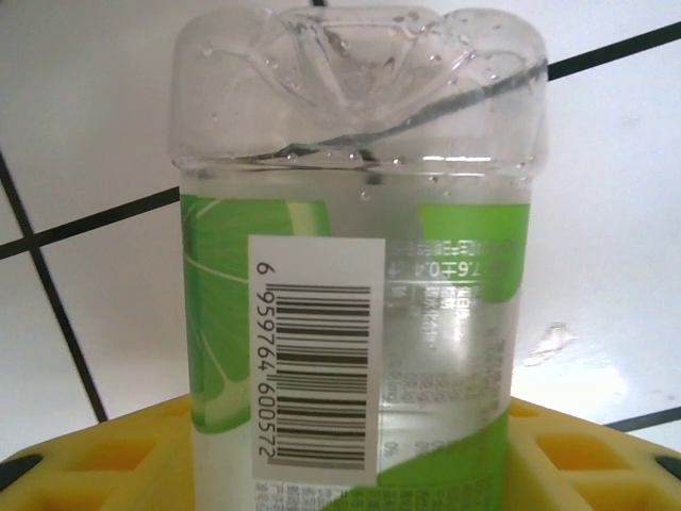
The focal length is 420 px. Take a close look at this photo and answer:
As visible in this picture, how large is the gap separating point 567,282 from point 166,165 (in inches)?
4.54

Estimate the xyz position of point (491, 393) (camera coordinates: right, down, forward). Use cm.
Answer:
(2.2, 1.9, 6.0)

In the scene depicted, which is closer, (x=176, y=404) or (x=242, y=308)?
(x=242, y=308)

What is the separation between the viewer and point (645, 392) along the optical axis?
0.117 meters

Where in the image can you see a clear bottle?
(356, 319)

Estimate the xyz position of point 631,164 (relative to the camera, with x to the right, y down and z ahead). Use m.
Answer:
(0.077, -0.024, 0.109)

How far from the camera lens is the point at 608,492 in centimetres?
5.8

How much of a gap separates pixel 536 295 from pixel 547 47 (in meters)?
0.065

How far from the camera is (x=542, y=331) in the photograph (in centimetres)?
11.7

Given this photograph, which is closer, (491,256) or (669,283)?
(491,256)

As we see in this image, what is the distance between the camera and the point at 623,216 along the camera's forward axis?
0.111m

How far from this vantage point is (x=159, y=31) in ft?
0.366

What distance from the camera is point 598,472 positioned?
61 mm

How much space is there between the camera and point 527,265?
0.375ft

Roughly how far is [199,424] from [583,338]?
0.105 m

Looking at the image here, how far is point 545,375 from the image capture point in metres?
0.119

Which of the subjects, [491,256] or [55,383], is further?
[55,383]

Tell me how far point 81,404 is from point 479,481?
0.122m
